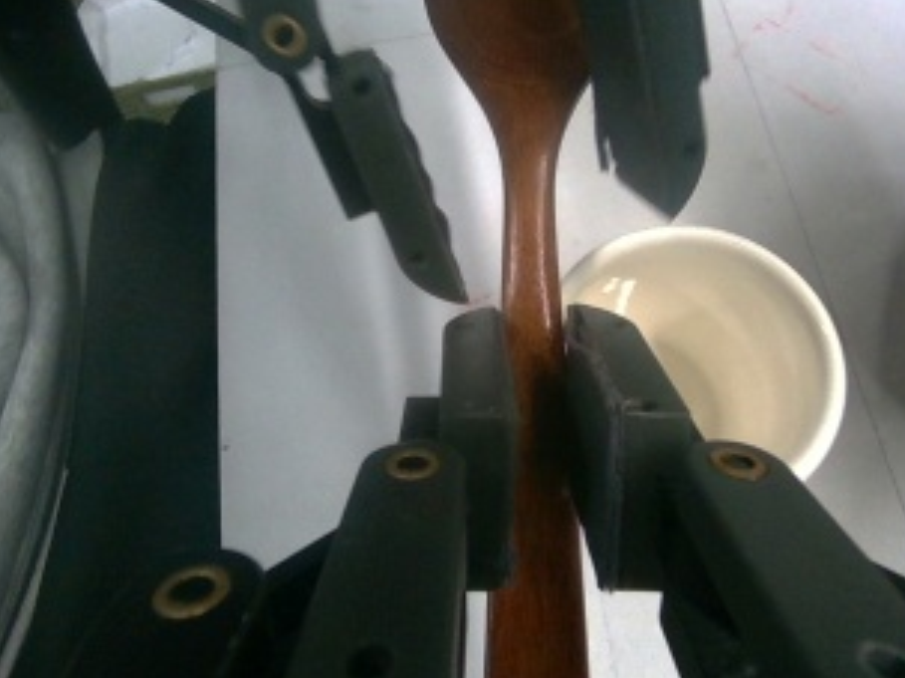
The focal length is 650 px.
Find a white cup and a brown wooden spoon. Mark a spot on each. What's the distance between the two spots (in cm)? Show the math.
White cup: pixel (727, 312), depth: about 16.0 cm
Brown wooden spoon: pixel (503, 7), depth: about 9.3 cm
Gap across the image: about 7.2 cm
Depth gap = 16.0 - 9.3 = 6.7 cm
Total distance = sqrt(gap across the image^2 + depth gap^2) = sqrt(7.2^2 + 6.7^2) = 9.8 cm
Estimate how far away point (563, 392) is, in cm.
9.2
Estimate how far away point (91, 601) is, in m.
0.254
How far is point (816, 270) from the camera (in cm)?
21.4
